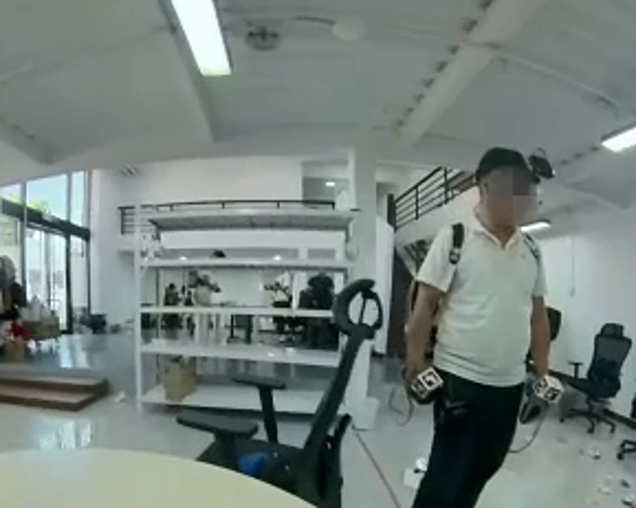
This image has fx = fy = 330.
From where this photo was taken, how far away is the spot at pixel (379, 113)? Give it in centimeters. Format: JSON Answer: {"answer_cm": 343.9}
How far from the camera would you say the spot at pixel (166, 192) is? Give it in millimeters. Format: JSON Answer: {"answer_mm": 8739}
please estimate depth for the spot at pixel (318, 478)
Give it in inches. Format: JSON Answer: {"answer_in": 34.8}
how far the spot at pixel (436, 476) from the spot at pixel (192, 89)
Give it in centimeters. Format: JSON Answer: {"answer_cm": 290.5}
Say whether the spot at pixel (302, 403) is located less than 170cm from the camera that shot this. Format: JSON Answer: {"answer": false}
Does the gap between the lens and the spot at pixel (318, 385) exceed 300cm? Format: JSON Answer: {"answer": true}
